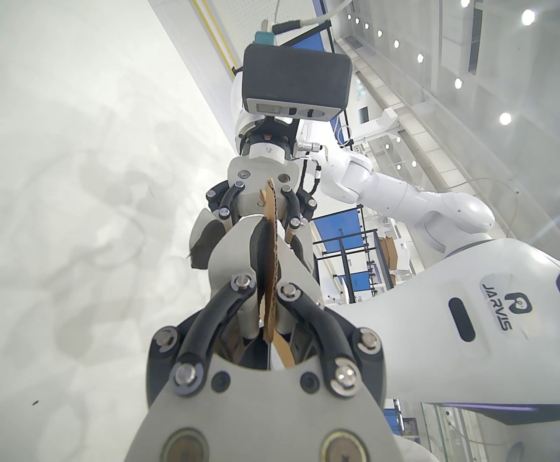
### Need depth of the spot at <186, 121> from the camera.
42.5 cm

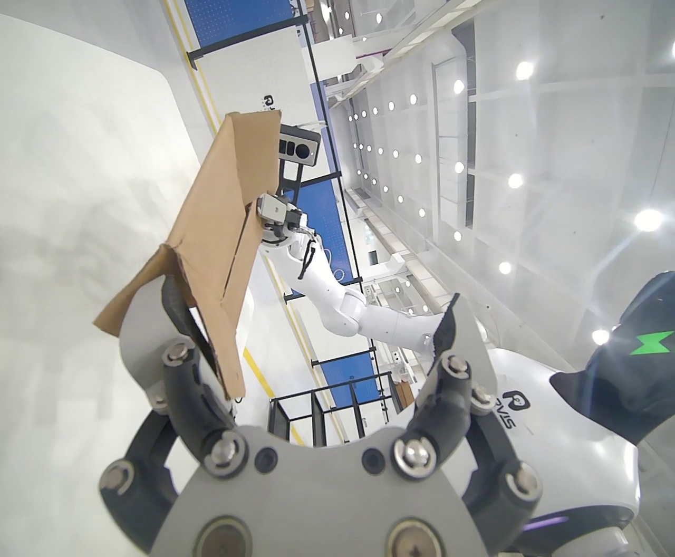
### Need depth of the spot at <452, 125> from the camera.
394.6 cm

